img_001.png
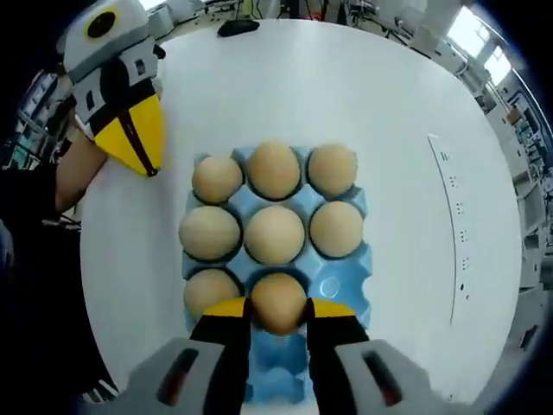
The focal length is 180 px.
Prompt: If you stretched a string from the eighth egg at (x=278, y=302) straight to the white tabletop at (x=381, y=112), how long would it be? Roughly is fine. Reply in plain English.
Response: Straight-line distance, the eighth egg at (x=278, y=302) to the white tabletop at (x=381, y=112): 0.27 metres.

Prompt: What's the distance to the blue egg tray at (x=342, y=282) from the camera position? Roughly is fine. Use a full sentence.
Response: In this image, the depth of the blue egg tray at (x=342, y=282) is roughly 0.13 metres.

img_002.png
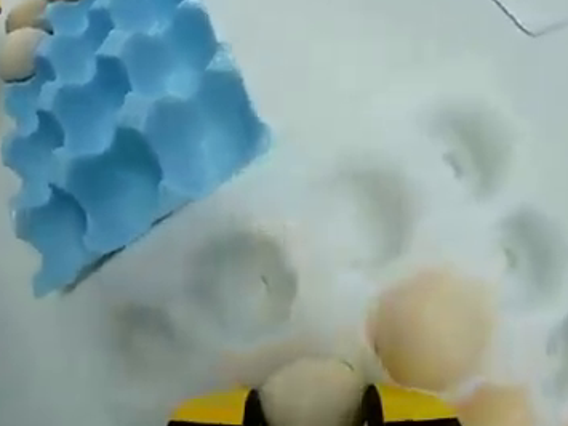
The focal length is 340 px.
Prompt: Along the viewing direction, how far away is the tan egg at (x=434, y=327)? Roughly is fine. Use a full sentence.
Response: The z-distance from the camera to the tan egg at (x=434, y=327) is 0.10 metres.

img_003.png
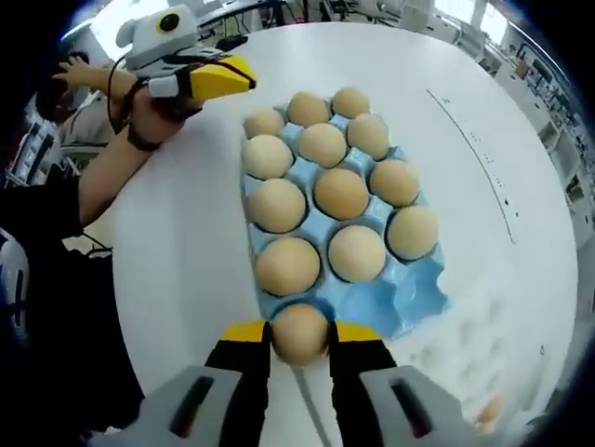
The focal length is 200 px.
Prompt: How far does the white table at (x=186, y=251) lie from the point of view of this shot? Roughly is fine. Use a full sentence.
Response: The photo places the white table at (x=186, y=251) at a depth of 0.18 metres.

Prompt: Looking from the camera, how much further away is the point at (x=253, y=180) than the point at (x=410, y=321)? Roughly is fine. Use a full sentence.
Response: Relative to the point at (x=410, y=321), the point at (x=253, y=180) is further back by 0.03 metres.

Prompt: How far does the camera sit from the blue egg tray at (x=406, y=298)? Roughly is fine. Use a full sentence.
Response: Looking through the camera, the blue egg tray at (x=406, y=298) is about 0.13 metres away.

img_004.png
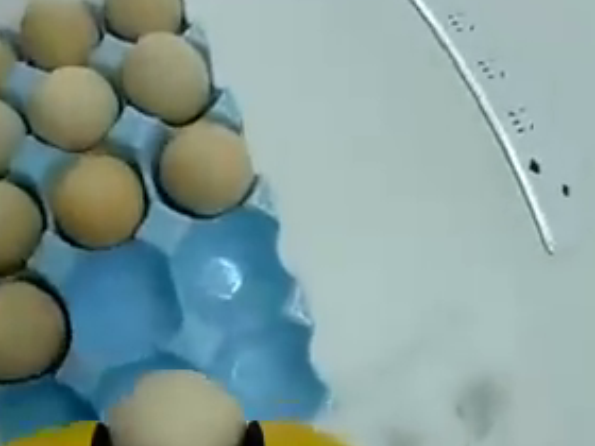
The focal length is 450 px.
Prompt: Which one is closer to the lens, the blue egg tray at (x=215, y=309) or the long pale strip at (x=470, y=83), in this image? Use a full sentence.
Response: Measured from the camera, the closer of the blue egg tray at (x=215, y=309) and the long pale strip at (x=470, y=83) is the blue egg tray.

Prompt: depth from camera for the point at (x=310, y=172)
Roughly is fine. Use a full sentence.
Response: The range from the camera to the point at (x=310, y=172) is 0.24 metres.

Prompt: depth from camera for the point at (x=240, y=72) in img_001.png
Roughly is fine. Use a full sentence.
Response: Seen from the camera, the point at (x=240, y=72) in img_001.png lies at a depth of 0.22 metres.

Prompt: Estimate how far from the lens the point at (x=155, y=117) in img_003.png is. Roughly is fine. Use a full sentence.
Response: From where the picture was taken, the point at (x=155, y=117) in img_003.png is about 0.16 metres away.

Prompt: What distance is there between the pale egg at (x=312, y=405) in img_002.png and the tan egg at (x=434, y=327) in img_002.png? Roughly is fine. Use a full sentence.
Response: The distance of the pale egg at (x=312, y=405) in img_002.png from the tan egg at (x=434, y=327) in img_002.png is about 0.05 metres.

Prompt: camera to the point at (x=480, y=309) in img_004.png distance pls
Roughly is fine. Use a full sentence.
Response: The distance between the lens and the point at (x=480, y=309) in img_004.png is 0.25 metres.

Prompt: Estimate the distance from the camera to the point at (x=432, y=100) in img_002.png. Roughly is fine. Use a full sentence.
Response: Looking through the camera, the point at (x=432, y=100) in img_002.png is about 0.14 metres away.

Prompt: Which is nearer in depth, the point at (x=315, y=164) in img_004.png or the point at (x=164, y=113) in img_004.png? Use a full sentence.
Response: From the camera's viewpoint, the closer of the point at (x=315, y=164) in img_004.png and the point at (x=164, y=113) in img_004.png is the point at (x=164, y=113) in img_004.png.

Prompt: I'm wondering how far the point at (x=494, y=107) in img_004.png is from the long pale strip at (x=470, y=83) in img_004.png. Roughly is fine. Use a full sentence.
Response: The vector from the long pale strip at (x=470, y=83) in img_004.png to the point at (x=494, y=107) in img_004.png has a length of 0.02 metres.

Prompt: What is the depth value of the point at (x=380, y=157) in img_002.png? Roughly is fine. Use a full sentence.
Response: The camera's distance to the point at (x=380, y=157) in img_002.png comes out to 0.13 metres.

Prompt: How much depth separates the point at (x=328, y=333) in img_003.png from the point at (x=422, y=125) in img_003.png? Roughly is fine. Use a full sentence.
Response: Relative to the point at (x=328, y=333) in img_003.png, the point at (x=422, y=125) in img_003.png is further back by 0.11 metres.

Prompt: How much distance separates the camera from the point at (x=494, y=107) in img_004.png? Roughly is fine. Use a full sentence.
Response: The z-distance from the camera to the point at (x=494, y=107) in img_004.png is 0.29 metres.

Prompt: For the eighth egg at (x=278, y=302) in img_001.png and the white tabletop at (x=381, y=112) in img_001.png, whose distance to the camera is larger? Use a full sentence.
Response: Looking at the eighth egg at (x=278, y=302) in img_001.png and the white tabletop at (x=381, y=112) in img_001.png, the one further back is the white tabletop.

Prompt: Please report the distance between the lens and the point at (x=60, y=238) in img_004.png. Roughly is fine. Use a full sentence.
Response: The point at (x=60, y=238) in img_004.png has a depth from the camera of 0.17 metres.

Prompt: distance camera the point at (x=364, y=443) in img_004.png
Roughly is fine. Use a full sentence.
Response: The distance between the lens and the point at (x=364, y=443) in img_004.png is 0.18 metres.

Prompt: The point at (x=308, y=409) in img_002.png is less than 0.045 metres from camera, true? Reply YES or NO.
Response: NO.

